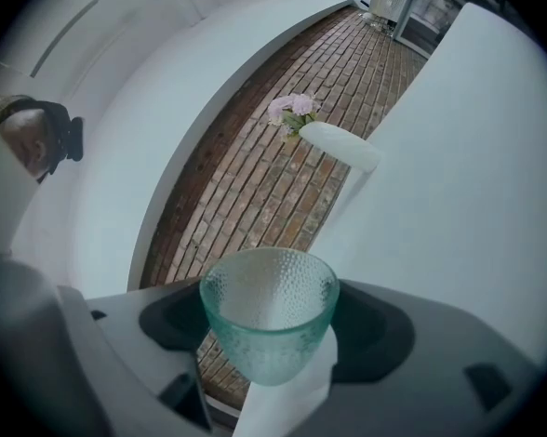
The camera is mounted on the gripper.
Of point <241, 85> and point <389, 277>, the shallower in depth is point <389, 277>.
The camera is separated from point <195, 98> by 19.0 in.
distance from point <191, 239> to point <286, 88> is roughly 35.5 in
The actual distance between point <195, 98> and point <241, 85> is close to 9.9 in.
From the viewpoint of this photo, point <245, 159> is 22.9 in away.
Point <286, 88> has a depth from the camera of 22.3 in.
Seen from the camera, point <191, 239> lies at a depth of 23.9 in.
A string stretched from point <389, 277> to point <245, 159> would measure 24.3 in.
